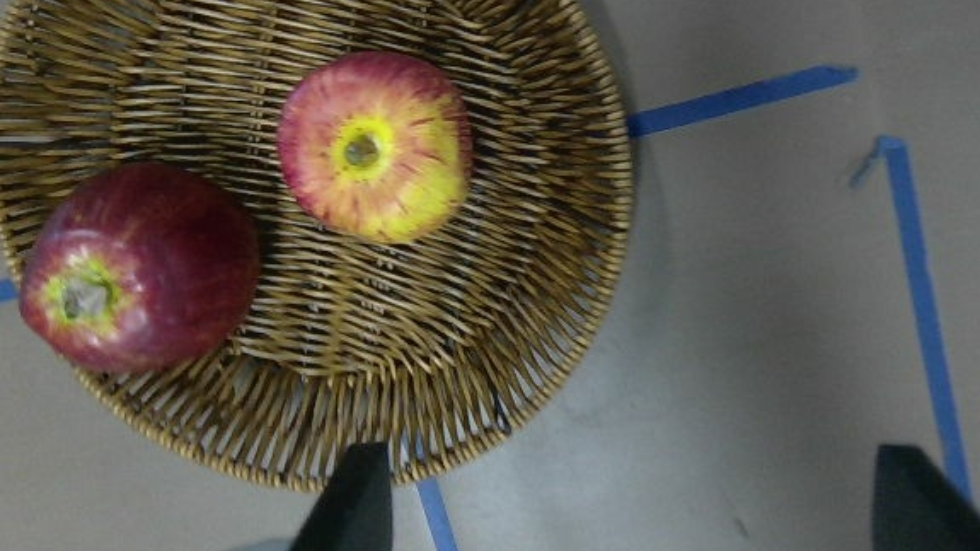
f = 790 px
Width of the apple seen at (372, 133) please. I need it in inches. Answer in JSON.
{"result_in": 2.6}

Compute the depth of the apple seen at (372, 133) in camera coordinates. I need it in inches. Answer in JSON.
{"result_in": 10.6}

